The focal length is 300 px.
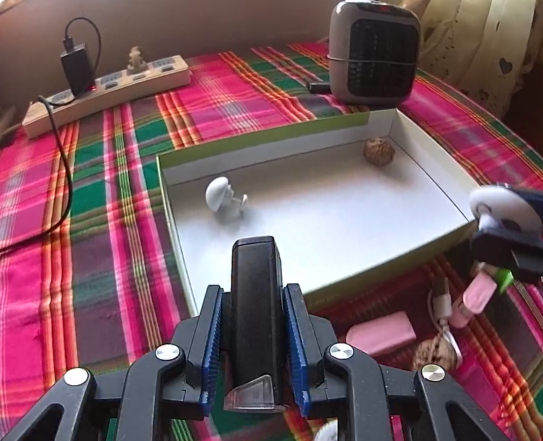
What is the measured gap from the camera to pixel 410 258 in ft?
0.59

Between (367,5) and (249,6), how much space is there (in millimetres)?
312

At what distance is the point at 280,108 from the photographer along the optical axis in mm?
343

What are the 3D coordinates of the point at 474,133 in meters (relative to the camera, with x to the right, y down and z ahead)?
(0.283, -0.118, 0.342)

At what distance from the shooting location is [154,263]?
20.2cm

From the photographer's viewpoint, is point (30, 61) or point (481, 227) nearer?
point (481, 227)

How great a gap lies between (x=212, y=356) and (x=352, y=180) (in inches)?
8.37

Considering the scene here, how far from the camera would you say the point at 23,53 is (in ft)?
1.17

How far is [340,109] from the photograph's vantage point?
1.122ft

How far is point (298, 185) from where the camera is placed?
254 millimetres

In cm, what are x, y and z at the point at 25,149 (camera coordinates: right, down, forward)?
(-33.0, -9.6, 30.3)

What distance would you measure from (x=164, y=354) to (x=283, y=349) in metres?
0.04

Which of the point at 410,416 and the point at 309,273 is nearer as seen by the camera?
the point at 410,416

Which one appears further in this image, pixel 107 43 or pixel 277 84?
pixel 107 43

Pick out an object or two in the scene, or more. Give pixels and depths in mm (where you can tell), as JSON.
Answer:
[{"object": "brown walnut", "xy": [379, 151], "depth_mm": 259}, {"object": "power strip", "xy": [114, 88], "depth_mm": 343}, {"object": "white mushroom figurine", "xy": [225, 197], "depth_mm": 221}, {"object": "pink USB cable", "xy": [471, 298]}, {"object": "pink eraser", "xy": [383, 332], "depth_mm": 152}, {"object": "shallow white box", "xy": [424, 187], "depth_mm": 259}]

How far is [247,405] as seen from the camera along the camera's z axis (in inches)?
3.30

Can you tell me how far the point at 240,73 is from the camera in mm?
420
